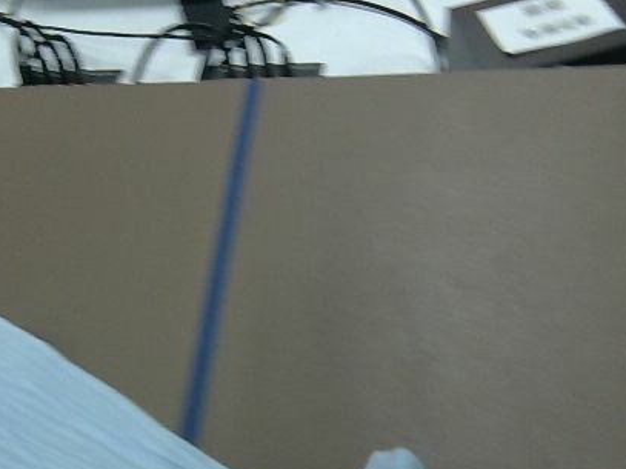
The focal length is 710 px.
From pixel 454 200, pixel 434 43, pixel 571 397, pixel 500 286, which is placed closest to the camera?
pixel 571 397

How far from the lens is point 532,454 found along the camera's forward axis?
29.9cm

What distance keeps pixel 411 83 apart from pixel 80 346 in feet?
0.799

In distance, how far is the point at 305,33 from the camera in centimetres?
63.3

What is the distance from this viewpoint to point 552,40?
0.492 meters

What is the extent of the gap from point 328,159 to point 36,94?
0.209 meters

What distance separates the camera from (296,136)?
42.1cm

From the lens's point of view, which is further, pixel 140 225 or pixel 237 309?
pixel 140 225

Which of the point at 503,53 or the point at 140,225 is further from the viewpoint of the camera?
the point at 503,53

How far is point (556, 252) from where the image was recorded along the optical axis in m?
0.356

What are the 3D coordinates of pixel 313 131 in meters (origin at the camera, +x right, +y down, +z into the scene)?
(0.000, -0.060, 0.421)

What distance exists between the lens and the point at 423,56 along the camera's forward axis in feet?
1.960

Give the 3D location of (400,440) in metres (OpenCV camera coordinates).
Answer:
(0.038, 0.089, 0.307)

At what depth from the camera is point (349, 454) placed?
30.5 cm

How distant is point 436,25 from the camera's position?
2.032ft

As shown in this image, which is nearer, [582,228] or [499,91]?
[582,228]

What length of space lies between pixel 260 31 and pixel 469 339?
15.71 inches

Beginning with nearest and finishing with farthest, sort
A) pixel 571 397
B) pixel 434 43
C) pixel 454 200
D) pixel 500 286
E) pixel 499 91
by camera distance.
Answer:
pixel 571 397, pixel 500 286, pixel 454 200, pixel 499 91, pixel 434 43

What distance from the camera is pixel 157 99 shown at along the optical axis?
0.452m

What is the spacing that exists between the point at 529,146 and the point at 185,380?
0.221 metres

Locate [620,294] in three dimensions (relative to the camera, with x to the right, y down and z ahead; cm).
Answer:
(14.0, 2.8, 34.0)

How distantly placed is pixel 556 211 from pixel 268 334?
157mm

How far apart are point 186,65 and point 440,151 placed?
0.297 metres
